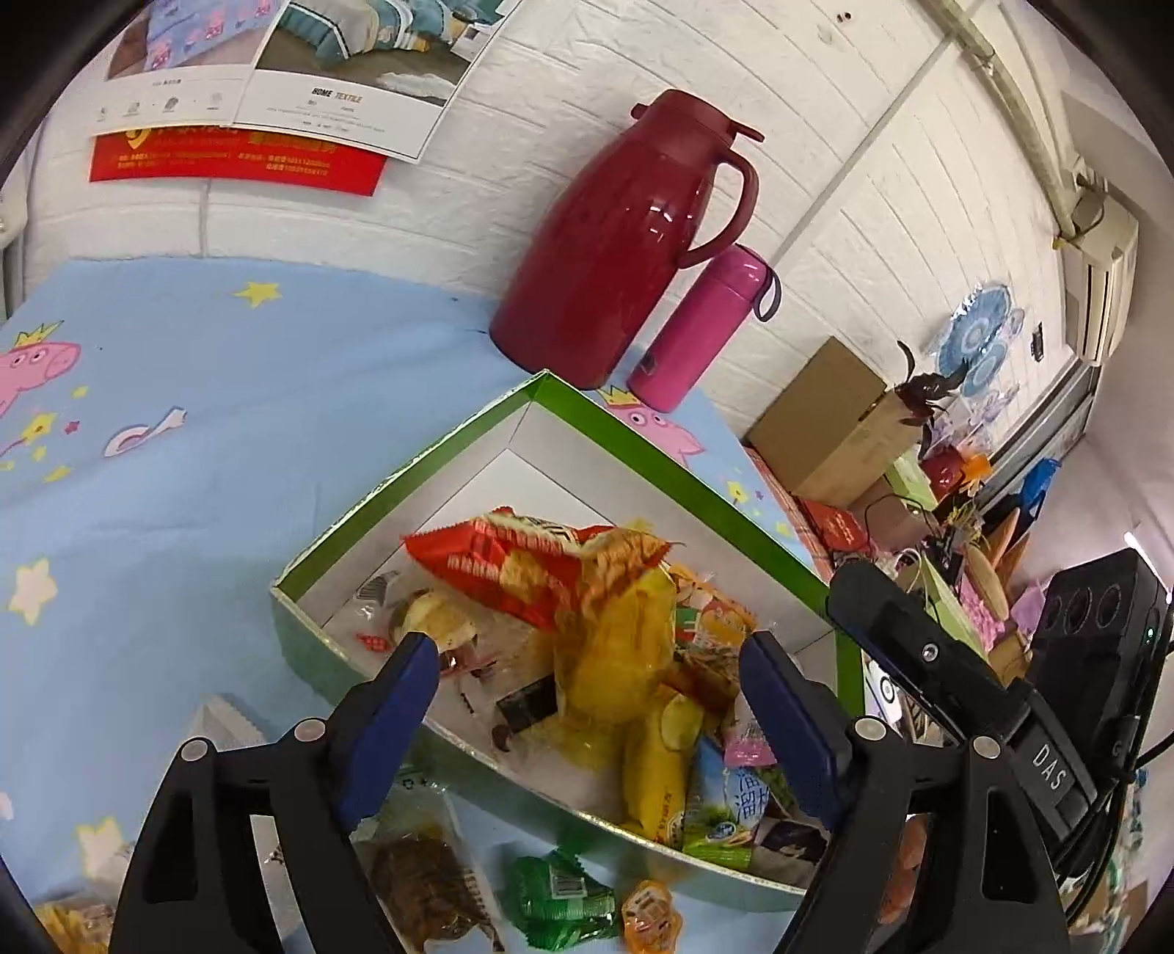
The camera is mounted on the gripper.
The orange-edged snack packet at (x=532, y=568) width? Tell me briefly.
Answer: Somewhere near 0.04 meters.
From where this photo was taken, how far away is the orange-edged snack packet at (x=532, y=568)? Tell me briefly.
Answer: Roughly 0.19 meters.
